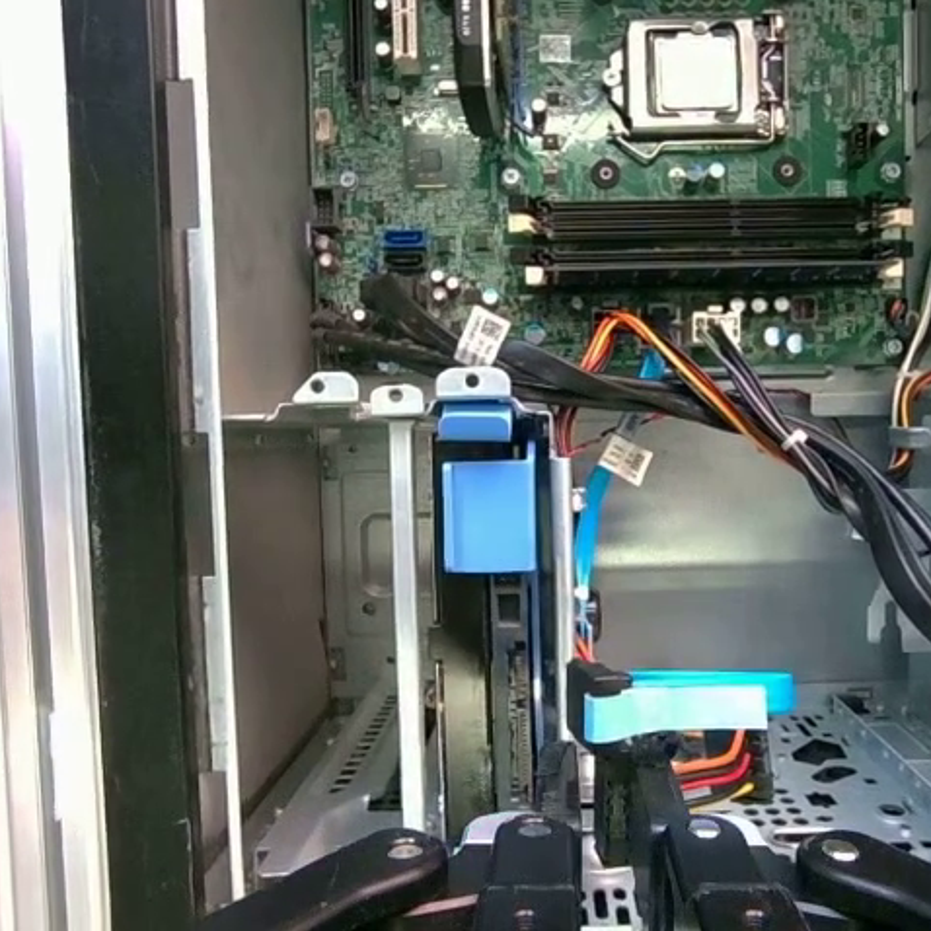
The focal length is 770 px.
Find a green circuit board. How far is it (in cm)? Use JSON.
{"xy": [396, 154], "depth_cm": 31.4}
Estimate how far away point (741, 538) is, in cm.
34.3
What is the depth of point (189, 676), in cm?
16.7
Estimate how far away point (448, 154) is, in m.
0.314
